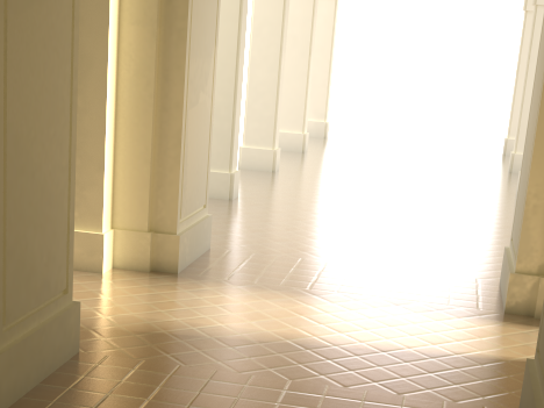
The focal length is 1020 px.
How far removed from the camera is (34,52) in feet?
22.8

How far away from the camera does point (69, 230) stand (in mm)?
7882

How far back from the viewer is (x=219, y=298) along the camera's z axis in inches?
402

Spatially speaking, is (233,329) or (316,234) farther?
(316,234)

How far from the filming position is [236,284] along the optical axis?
10842 millimetres

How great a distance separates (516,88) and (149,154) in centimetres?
1741

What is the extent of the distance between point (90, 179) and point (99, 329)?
2380 millimetres

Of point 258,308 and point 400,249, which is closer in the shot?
point 258,308

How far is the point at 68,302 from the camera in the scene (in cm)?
797

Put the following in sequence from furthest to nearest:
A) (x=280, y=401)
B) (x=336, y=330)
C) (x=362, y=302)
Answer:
(x=362, y=302) → (x=336, y=330) → (x=280, y=401)

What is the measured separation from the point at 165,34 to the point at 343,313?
343cm

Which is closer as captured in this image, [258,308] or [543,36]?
[258,308]

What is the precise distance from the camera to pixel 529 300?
10453 mm

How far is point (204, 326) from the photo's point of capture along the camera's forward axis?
30.1 feet

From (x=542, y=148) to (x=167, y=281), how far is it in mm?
4034

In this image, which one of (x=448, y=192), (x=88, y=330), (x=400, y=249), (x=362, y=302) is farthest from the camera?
(x=448, y=192)

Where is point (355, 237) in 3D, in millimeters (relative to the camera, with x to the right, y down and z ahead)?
(1133, 471, 13962)

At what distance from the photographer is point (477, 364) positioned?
8.68 meters

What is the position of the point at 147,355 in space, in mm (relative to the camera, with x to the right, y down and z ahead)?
(-1022, 1235, 8228)

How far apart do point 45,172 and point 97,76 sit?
3.42m

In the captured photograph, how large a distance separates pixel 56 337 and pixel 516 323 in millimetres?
4778

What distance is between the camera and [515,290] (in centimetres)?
1047

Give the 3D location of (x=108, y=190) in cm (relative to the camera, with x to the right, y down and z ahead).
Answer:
(-174, -14, 1089)
